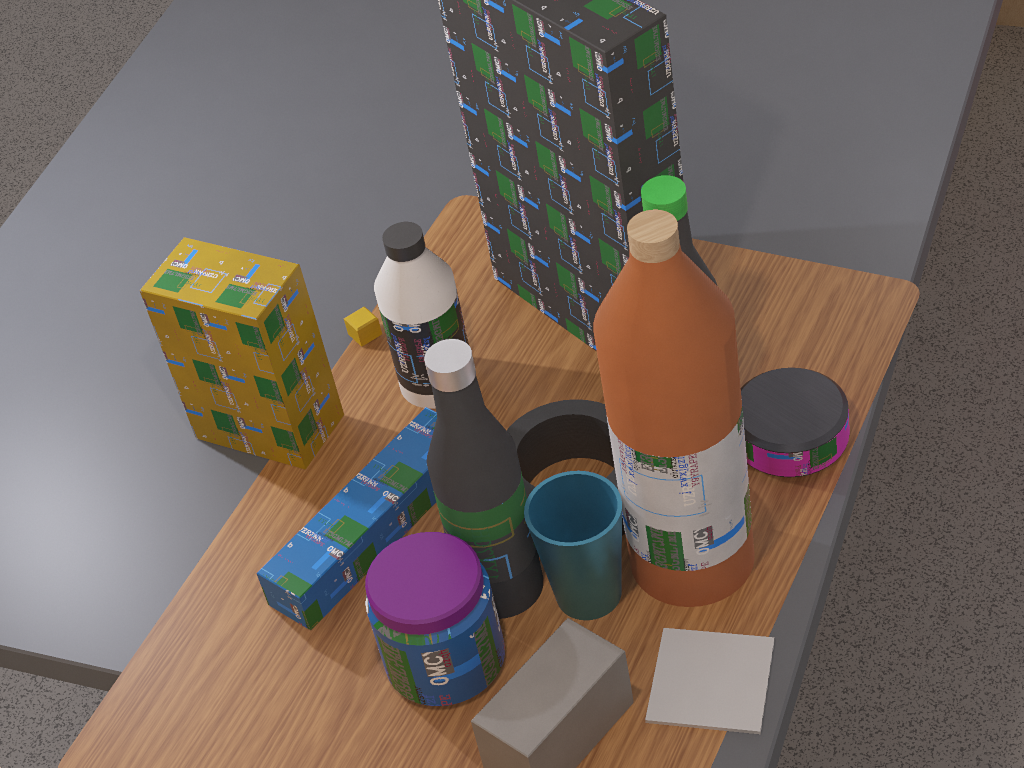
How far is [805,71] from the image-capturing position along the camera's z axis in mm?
1731

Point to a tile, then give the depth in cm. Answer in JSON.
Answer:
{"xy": [711, 680], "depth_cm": 128.1}

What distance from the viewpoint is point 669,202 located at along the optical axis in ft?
4.189

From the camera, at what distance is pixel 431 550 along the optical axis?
127.5 centimetres

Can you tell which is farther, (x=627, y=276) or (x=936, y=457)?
(x=936, y=457)

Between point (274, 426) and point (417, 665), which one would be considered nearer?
point (417, 665)

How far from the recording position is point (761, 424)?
4.567 ft

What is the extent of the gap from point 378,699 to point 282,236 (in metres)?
0.509

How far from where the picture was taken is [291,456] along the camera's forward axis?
1.469 metres

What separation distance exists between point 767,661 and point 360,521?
1.005 feet

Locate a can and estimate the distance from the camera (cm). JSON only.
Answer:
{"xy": [794, 422], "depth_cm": 138.9}

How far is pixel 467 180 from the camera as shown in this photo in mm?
1691

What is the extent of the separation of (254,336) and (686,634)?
371 mm

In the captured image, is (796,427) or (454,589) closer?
(454,589)

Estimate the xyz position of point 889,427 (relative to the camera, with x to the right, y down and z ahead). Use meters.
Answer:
(0.445, 0.051, 2.268)

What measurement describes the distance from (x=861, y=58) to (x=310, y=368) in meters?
0.615

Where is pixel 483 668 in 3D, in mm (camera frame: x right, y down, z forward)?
(-19, 190, 1286)

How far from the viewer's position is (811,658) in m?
2.055

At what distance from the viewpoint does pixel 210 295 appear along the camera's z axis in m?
1.385
